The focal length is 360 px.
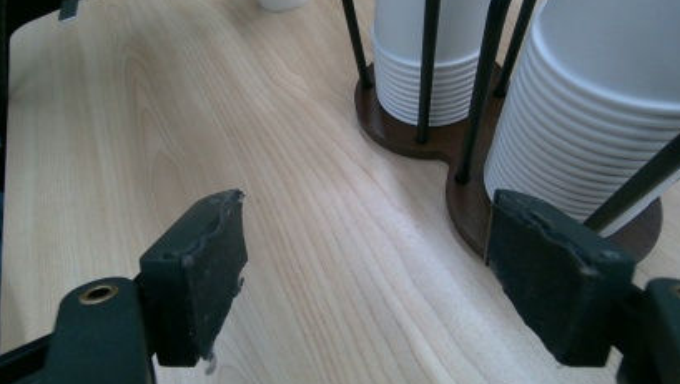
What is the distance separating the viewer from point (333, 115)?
273 millimetres

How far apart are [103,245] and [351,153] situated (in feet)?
0.59

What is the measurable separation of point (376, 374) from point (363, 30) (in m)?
0.28

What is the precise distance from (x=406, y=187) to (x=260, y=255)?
0.331 ft

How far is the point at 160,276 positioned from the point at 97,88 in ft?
1.18

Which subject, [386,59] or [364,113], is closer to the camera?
[386,59]

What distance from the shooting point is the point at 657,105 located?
10.7 centimetres

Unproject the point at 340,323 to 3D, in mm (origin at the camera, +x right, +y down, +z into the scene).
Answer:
(0, 70, 193)

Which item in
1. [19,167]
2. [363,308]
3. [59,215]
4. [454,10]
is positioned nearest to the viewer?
[454,10]

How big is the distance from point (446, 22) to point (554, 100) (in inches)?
2.96

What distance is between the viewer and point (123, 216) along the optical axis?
0.836 feet

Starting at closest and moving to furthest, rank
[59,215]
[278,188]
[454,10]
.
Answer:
1. [454,10]
2. [278,188]
3. [59,215]

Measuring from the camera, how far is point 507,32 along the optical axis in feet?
0.95

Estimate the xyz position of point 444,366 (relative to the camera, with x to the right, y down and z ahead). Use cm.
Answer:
(5.1, 8.5, 17.4)

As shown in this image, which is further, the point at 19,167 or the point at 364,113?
the point at 19,167

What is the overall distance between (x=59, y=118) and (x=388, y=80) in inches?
12.04

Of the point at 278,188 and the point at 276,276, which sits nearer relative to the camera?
the point at 276,276

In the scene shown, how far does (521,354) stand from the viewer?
0.564ft

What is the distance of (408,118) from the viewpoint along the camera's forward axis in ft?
0.78

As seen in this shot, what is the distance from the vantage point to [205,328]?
7.3cm

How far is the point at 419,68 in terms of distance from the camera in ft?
0.66

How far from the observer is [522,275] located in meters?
0.08

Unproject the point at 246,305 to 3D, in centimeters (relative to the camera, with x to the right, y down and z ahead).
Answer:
(-5.3, 6.5, 20.6)
